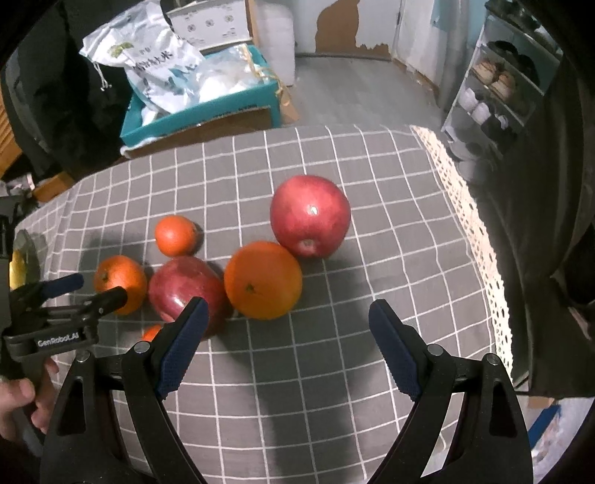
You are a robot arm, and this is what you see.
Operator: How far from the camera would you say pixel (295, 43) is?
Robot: 106.6cm
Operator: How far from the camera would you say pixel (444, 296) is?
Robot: 18.7cm
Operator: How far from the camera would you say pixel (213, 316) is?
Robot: 17.3cm
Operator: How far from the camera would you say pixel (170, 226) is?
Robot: 20.1cm
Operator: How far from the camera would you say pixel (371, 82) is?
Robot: 99.7cm
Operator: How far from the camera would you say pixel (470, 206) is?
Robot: 21.0cm
